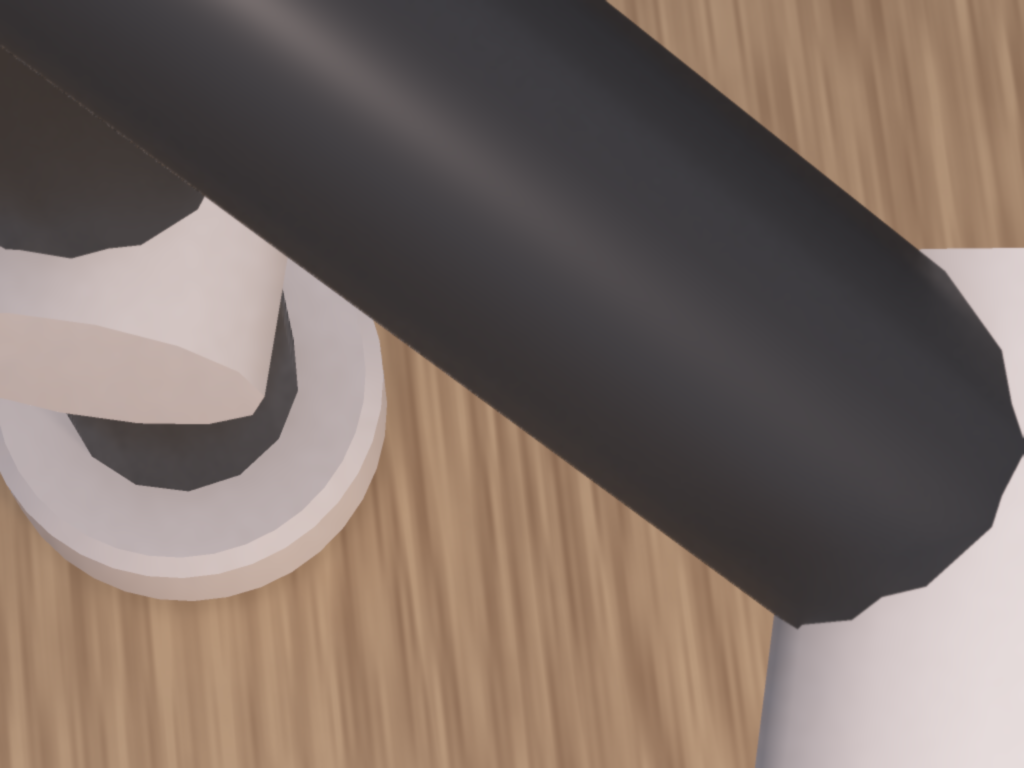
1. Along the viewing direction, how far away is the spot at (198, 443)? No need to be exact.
77cm
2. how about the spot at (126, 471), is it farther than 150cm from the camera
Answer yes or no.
No
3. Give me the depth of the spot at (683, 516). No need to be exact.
49cm
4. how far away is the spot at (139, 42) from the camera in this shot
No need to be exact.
45cm
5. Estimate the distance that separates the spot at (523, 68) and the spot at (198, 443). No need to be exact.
32cm
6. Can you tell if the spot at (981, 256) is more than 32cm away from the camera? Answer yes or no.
Yes
